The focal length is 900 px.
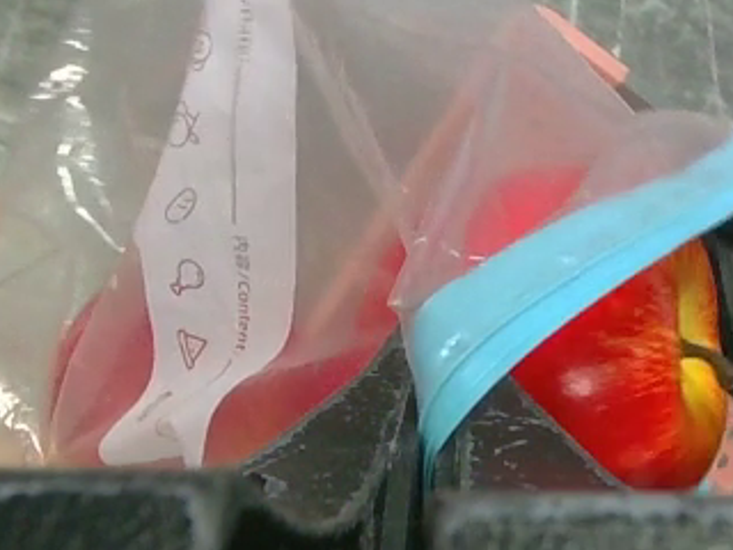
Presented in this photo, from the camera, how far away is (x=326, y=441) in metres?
0.09

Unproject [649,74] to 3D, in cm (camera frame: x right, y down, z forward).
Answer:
(17.8, -12.6, 54.2)

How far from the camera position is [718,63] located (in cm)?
56.5

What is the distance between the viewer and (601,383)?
151 millimetres

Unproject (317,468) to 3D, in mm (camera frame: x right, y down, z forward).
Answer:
(-4, 18, 85)

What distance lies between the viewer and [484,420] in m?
0.10

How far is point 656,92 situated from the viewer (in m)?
0.54

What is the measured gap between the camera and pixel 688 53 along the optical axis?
559mm

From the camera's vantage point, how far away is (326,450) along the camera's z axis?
3.58 inches

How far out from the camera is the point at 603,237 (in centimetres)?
13.5

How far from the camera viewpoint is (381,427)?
0.317 feet

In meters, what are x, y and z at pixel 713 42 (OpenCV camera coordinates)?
(0.232, -0.156, 0.569)
